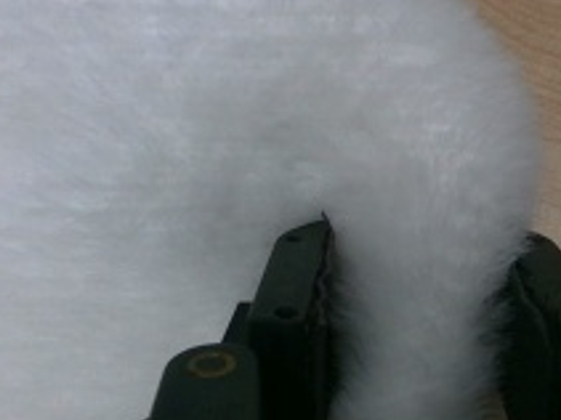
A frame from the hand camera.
Estimate depth: the white hat at (128, 115). Give it in metres. Number only. Answer: 0.097
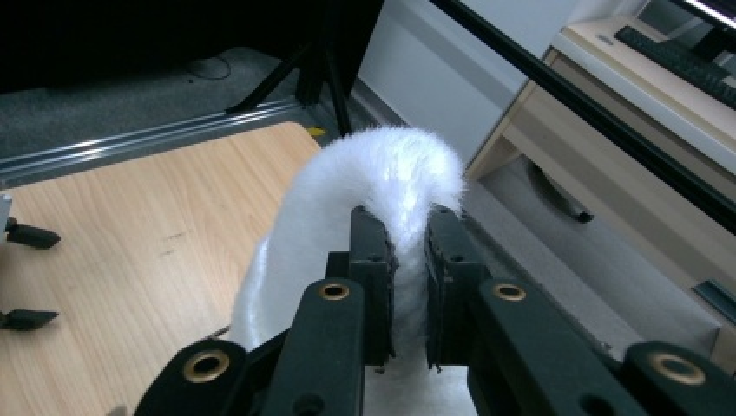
Estimate depth: the fuzzy fabric at (382, 186). Give it in metres. Number only. Answer: 0.115
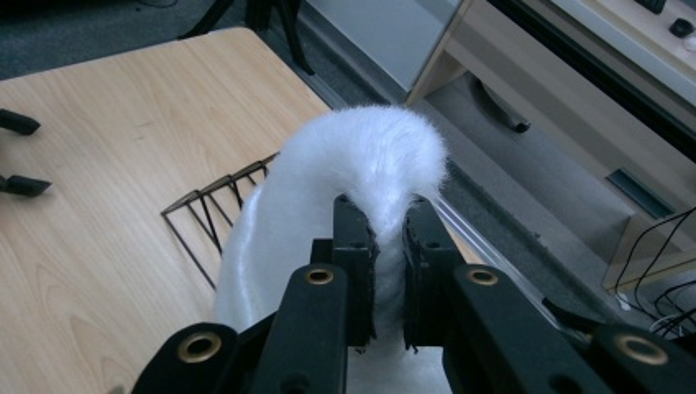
Estimate depth: the white fabric at (360, 164). Give it in metres. Number only. Answer: 0.121
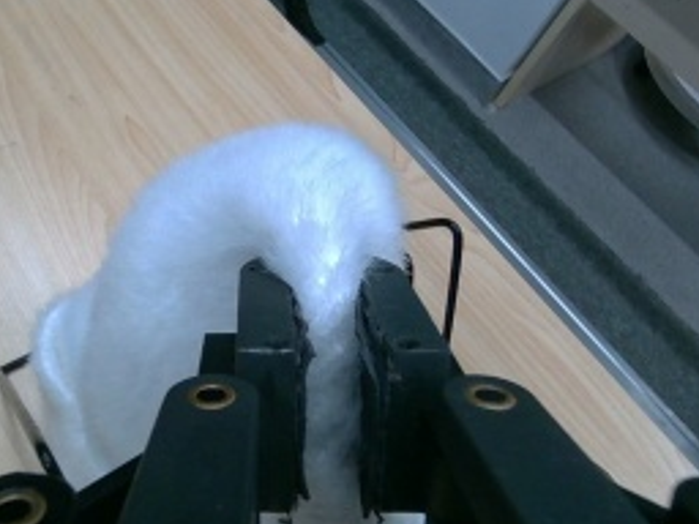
Estimate depth: the hat at (236, 236). Give it in metres. Number only. Answer: 0.131
